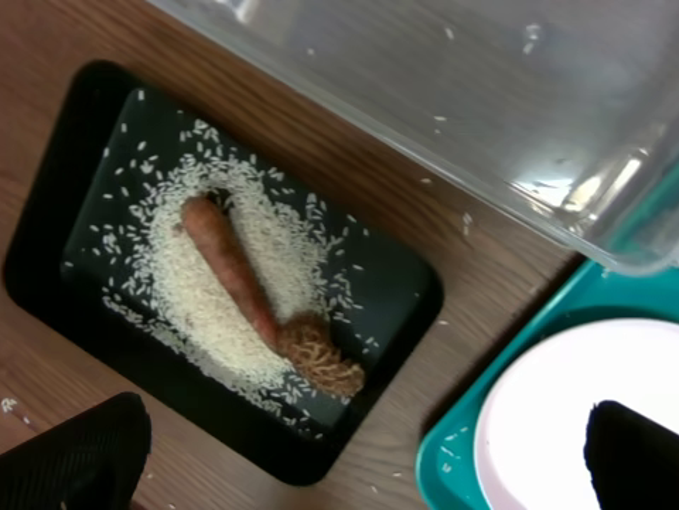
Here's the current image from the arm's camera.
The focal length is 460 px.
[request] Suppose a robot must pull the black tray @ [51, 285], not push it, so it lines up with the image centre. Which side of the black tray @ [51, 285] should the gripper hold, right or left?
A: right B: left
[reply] A
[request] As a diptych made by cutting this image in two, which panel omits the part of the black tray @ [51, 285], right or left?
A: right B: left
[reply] A
